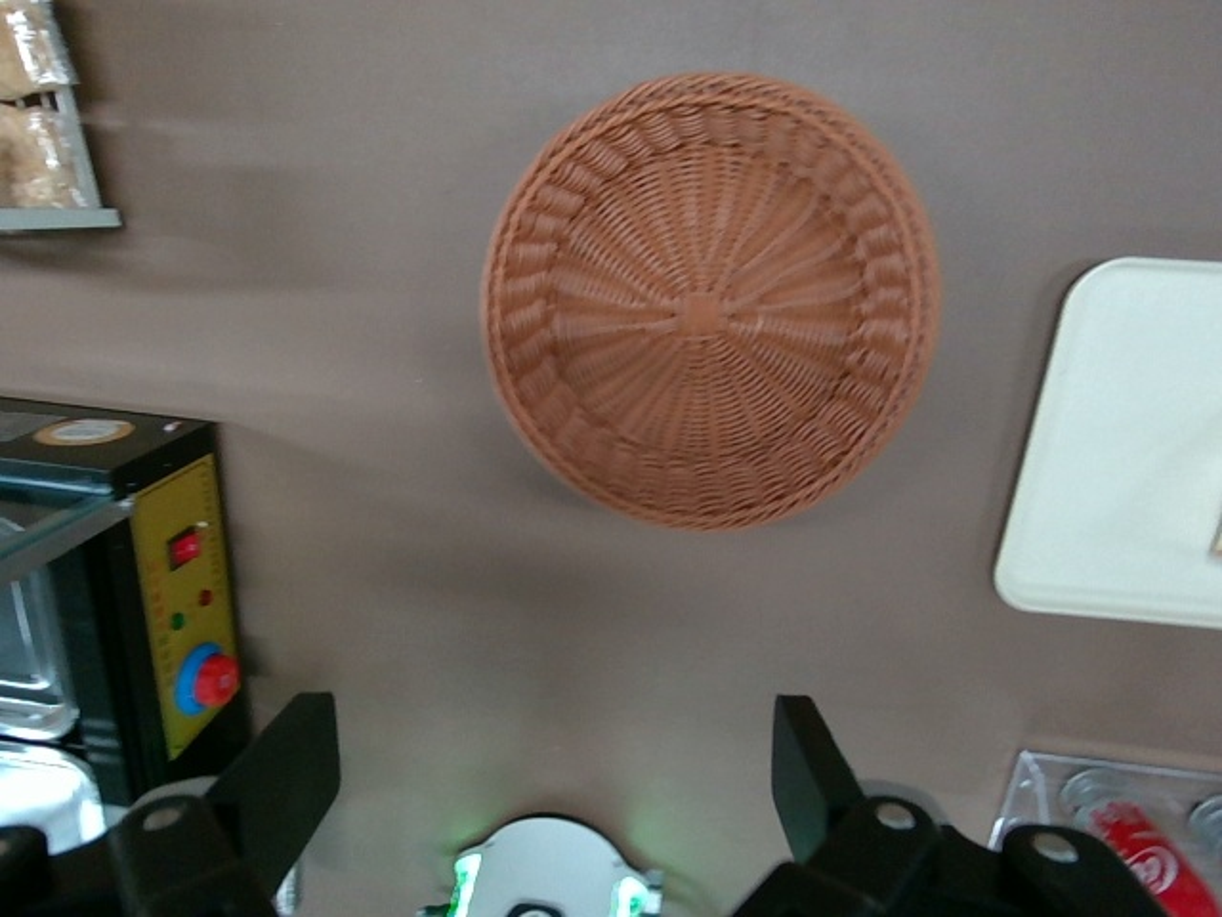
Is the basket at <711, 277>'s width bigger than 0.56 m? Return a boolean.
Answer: False
